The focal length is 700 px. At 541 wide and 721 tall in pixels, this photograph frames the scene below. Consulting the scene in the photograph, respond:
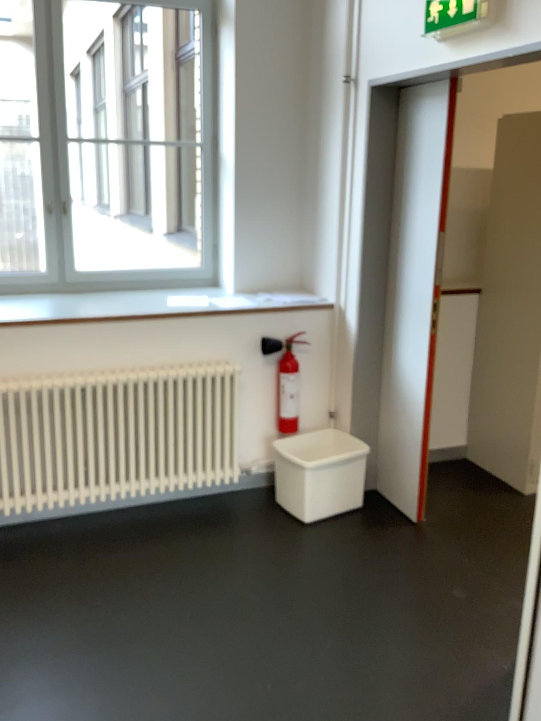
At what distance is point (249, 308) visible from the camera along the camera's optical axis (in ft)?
11.4

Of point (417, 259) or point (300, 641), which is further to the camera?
point (417, 259)

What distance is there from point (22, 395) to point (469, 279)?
8.49 ft

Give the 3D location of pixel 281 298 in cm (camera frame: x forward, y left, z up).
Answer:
(366, -6, 32)

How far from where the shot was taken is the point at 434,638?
8.30 feet

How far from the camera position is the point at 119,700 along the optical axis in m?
2.21

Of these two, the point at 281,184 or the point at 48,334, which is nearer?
the point at 48,334

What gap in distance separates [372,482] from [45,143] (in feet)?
8.00

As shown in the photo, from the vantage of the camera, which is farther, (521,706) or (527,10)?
(527,10)

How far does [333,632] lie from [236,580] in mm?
486

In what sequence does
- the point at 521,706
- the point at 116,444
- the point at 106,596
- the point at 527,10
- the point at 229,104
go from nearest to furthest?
1. the point at 521,706
2. the point at 527,10
3. the point at 106,596
4. the point at 116,444
5. the point at 229,104

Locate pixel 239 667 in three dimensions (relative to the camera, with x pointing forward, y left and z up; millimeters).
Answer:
(2366, 103, -1018)

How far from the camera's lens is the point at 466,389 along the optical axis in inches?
159

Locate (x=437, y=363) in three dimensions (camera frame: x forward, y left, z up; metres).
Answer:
(4.00, -0.94, -0.02)

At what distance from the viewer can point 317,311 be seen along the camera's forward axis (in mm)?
3567

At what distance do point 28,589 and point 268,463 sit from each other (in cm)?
129

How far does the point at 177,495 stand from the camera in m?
3.39

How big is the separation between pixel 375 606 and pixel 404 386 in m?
1.01

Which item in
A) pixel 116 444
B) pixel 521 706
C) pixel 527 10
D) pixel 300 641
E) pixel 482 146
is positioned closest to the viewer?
pixel 521 706

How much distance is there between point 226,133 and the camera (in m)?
3.70

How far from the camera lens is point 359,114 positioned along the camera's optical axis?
126 inches

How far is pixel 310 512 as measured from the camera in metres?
3.31

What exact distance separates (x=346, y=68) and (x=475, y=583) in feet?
7.81
